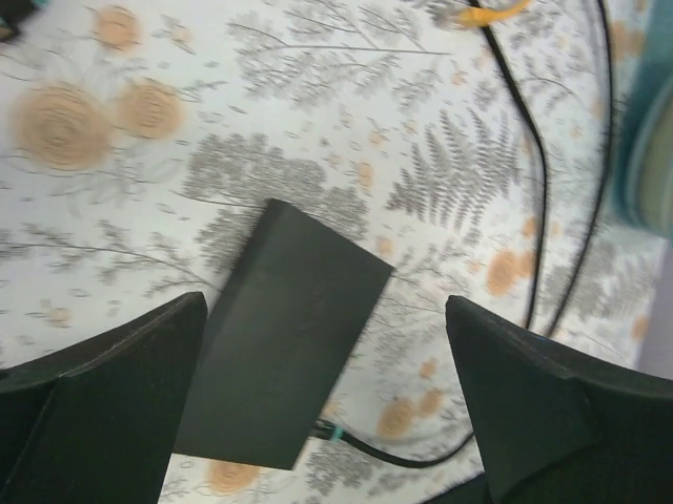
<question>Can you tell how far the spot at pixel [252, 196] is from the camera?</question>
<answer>252 mm.</answer>
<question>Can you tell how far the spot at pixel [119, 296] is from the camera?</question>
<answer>225 mm.</answer>
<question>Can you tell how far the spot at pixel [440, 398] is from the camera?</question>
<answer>392 mm.</answer>
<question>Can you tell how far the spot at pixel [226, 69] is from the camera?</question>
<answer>227 mm.</answer>
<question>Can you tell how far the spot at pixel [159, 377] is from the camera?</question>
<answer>110 mm.</answer>
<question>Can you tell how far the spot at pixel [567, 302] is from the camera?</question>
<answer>476 mm.</answer>
